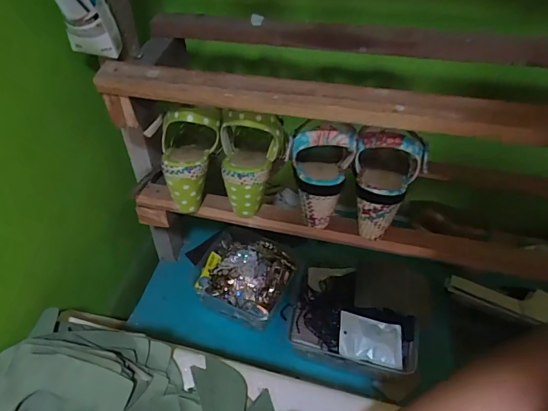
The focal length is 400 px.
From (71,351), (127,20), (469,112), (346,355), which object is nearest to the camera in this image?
(469,112)

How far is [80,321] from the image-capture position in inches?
21.51

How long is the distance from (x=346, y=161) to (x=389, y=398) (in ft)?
1.259

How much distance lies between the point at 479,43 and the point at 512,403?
383 millimetres

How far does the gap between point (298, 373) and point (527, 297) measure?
0.419 meters

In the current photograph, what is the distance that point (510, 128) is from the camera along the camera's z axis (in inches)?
15.34

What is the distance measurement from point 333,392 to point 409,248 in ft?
0.674

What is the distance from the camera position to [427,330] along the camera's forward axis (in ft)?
2.373

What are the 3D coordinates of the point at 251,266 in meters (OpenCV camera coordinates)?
(-0.040, 0.108, 0.705)

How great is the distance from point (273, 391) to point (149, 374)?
6.08 inches

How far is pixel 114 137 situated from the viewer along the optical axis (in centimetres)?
64.2

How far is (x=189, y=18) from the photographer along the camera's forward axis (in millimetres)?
558

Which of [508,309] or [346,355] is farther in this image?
[508,309]

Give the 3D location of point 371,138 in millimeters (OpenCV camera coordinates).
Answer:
(111, -77, 473)

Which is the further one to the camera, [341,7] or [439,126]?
[341,7]

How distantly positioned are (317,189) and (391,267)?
334 millimetres

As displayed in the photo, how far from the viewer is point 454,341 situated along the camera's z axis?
713 millimetres

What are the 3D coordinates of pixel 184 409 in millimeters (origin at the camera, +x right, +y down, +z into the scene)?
(-106, 240, 464)

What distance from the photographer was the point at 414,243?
0.536m

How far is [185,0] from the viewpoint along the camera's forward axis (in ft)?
2.551

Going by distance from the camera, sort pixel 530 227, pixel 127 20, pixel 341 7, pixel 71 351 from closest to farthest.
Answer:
pixel 71 351
pixel 127 20
pixel 341 7
pixel 530 227

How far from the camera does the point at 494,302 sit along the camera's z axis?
2.400 feet

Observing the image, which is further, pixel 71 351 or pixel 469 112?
pixel 71 351
